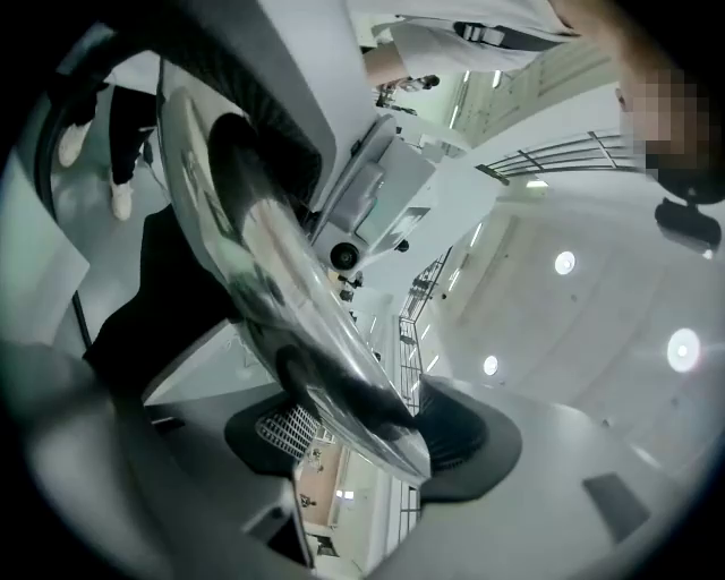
[request] How far off is the surface at [366, 273] from whoever took this picture (feet)? Number only.
[reply] 16.3
